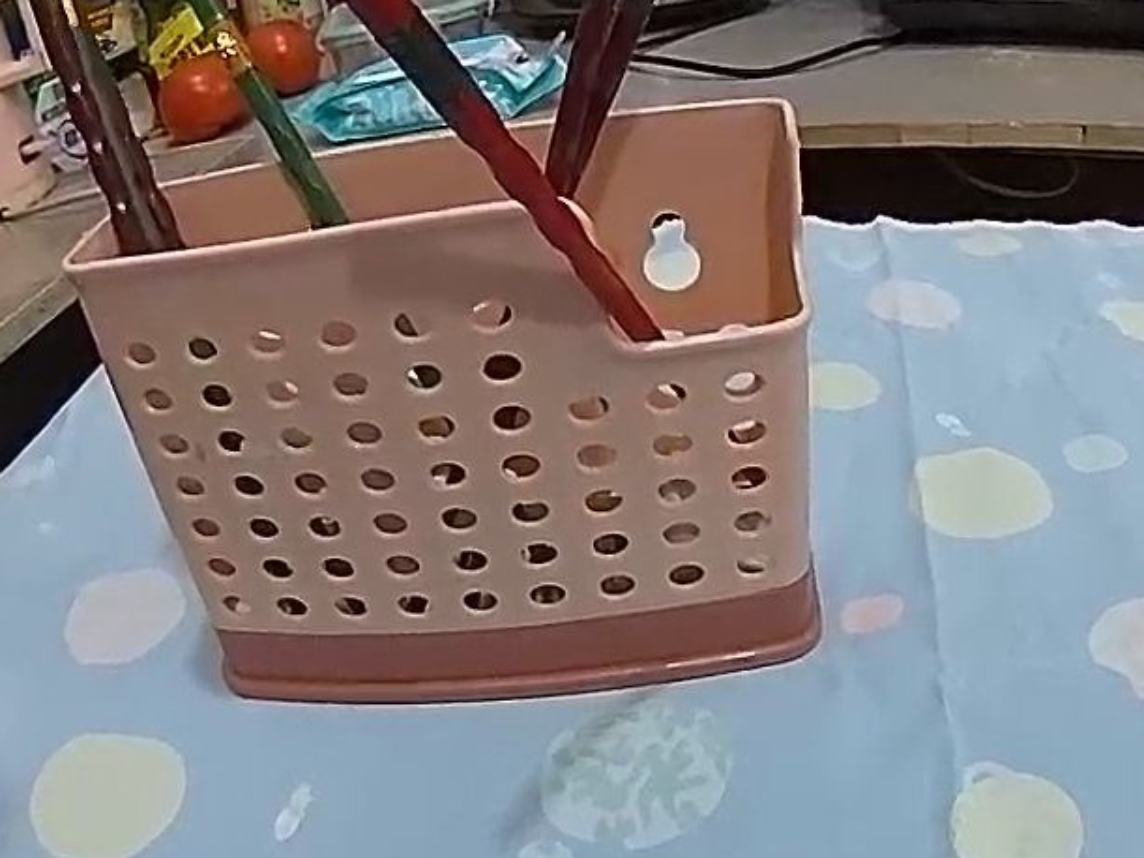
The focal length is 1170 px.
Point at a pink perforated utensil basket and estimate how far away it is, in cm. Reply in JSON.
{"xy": [422, 476], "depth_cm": 28.9}
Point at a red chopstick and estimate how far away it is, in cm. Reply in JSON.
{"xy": [568, 240], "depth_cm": 23.6}
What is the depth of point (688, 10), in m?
0.939
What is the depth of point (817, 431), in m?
0.429
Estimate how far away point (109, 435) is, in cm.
47.8
